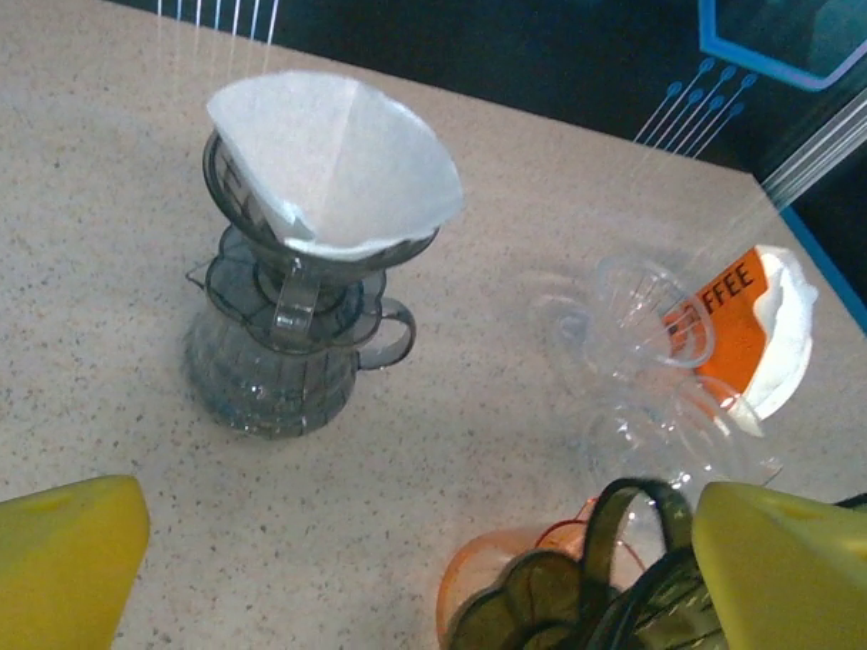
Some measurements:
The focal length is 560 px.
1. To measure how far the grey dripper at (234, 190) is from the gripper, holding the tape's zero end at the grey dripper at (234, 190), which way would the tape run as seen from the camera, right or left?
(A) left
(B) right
B
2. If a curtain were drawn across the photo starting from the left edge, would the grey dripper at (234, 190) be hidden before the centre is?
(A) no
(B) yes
B
